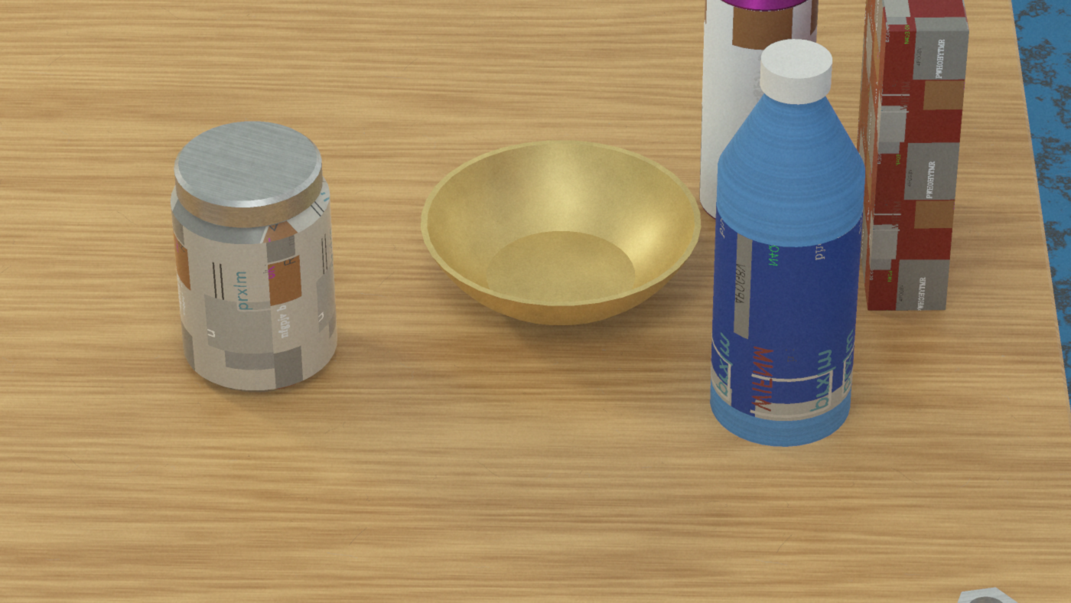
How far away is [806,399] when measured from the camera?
1.516 m

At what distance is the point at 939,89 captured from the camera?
1.532 metres

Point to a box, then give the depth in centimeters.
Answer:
[910,148], 155.1 centimeters

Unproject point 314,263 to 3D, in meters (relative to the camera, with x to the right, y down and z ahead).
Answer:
(-0.099, -0.017, 1.530)

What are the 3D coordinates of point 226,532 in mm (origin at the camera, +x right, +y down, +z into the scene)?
(-134, 100, 1487)

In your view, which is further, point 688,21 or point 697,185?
point 688,21

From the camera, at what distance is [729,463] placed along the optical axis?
152.2cm

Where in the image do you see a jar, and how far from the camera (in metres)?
(254, 256), 1.509 metres

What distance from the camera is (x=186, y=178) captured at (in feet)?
4.953

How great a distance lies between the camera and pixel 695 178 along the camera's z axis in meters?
1.694

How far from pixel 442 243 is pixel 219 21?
26.3 centimetres

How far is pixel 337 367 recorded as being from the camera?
157.7 centimetres

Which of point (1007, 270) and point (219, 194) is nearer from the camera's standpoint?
point (219, 194)

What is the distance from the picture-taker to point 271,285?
1520 mm

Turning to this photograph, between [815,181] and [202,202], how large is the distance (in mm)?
270

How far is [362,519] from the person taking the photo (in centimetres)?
149.3

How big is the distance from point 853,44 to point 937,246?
0.764 feet

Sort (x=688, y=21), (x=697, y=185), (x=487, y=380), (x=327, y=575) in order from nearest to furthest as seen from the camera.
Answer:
1. (x=327, y=575)
2. (x=487, y=380)
3. (x=697, y=185)
4. (x=688, y=21)

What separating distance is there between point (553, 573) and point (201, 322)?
0.206 m
